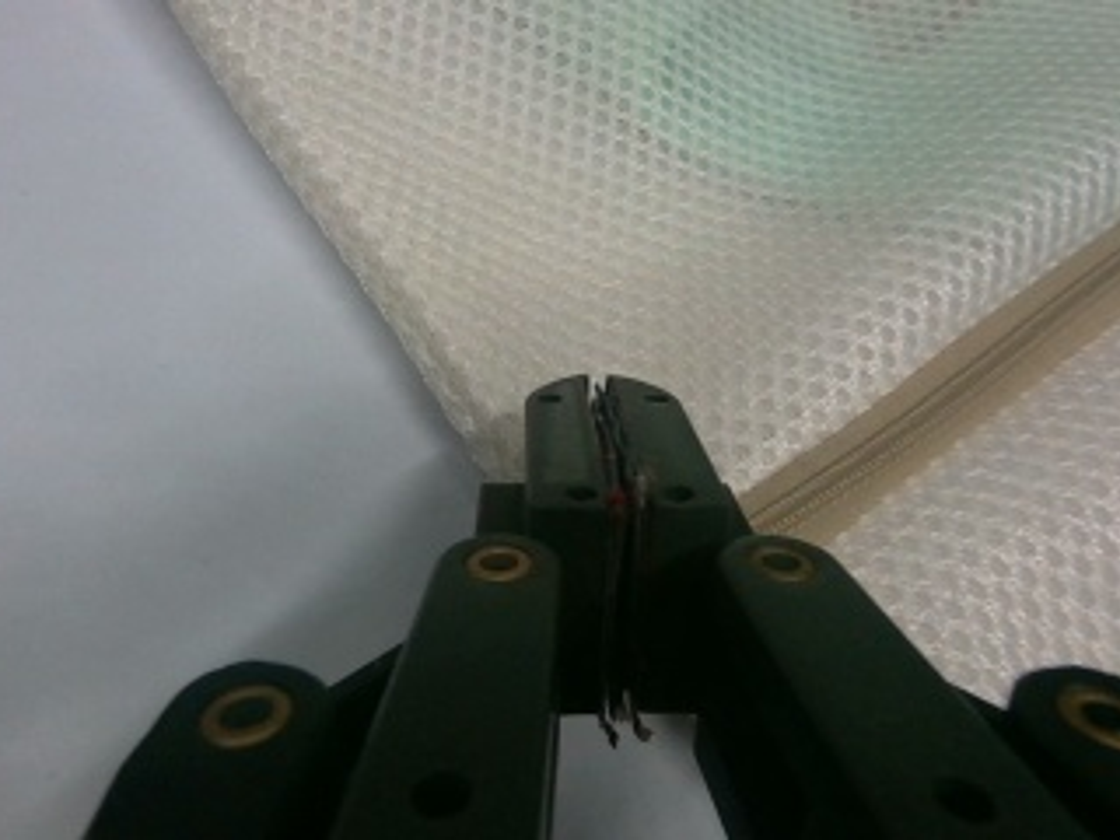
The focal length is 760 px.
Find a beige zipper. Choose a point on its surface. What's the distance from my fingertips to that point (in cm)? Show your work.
Where the fingertips would meet: pixel (590, 471), depth ≈ 11.4 cm
Beige zipper: pixel (838, 481), depth ≈ 10.3 cm
Forward = object depth - fingertip depth = 10.3 - 11.4 = -1.1 cm
Right of the fingertips ≈ 3.3 cm
Down from the fingertips ≈ 0.1 cm
Straight-line distance = √(forward² + right² + down²) = √((-1.1)² + 3.3² + 0.1²) = 3.5 cm
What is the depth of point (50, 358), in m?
0.114
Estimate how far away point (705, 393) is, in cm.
10.7
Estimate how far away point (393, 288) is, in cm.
12.3
